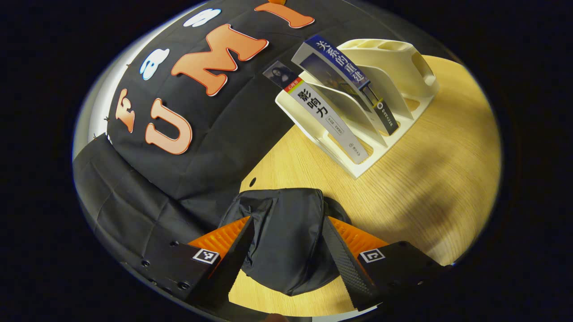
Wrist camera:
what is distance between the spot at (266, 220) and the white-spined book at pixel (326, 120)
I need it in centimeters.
28.3

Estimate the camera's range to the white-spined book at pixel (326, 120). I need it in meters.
0.199

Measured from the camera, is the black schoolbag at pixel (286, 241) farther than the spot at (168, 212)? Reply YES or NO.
NO

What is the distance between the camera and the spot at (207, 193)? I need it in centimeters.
87.9

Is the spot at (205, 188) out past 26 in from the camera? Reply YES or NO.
YES

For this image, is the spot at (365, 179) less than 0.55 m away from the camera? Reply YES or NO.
YES

